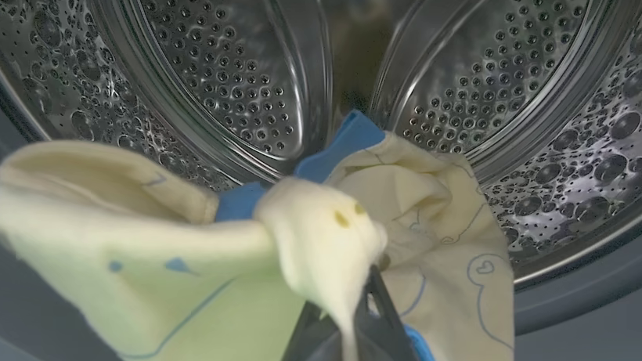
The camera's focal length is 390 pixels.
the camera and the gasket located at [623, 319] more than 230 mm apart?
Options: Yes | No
No
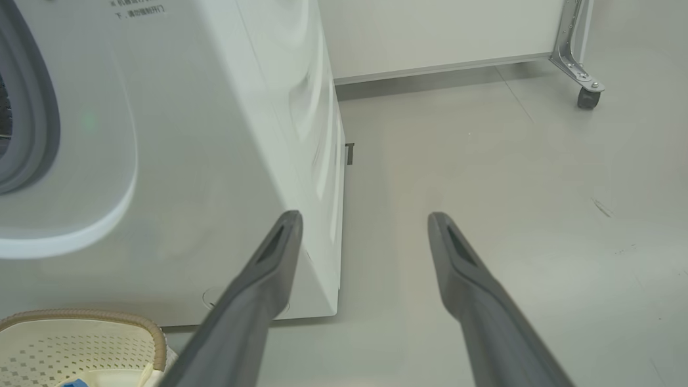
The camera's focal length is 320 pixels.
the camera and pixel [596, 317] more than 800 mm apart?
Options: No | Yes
No
